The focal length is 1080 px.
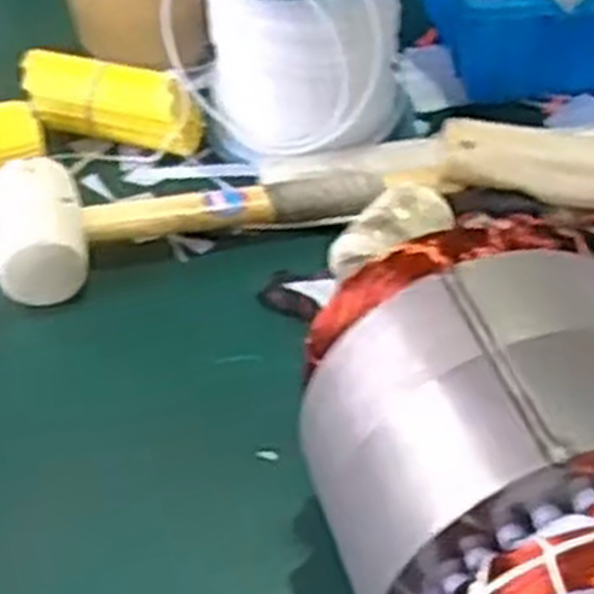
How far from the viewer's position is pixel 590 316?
16.80 inches

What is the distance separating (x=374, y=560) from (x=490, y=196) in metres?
0.324

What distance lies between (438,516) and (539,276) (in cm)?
10.9

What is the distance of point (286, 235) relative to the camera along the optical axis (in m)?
0.671

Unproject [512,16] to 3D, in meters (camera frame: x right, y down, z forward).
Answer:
(0.142, -0.185, 0.732)

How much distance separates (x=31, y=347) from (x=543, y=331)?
325 millimetres

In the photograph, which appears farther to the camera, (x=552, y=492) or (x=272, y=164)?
(x=272, y=164)

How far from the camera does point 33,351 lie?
0.619 m

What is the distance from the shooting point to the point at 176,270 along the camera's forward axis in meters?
0.663

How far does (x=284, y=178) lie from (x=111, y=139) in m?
0.133

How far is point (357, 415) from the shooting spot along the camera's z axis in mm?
413

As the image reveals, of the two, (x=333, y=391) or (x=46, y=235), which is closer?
(x=333, y=391)

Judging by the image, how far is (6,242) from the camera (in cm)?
62.2

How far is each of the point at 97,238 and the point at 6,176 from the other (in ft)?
0.221

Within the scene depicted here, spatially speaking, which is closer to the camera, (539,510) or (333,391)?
(539,510)

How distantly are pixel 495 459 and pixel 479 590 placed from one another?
0.053 m

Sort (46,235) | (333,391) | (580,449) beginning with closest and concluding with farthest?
1. (580,449)
2. (333,391)
3. (46,235)

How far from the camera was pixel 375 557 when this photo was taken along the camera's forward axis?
1.320ft

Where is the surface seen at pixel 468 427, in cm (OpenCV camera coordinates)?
(6.2, 4.8, 39.5)

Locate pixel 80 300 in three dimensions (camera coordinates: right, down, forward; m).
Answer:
(-0.132, 0.002, 0.649)

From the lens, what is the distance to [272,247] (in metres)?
0.662

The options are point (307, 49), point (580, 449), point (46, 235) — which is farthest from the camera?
point (307, 49)

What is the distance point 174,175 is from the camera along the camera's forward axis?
0.738m
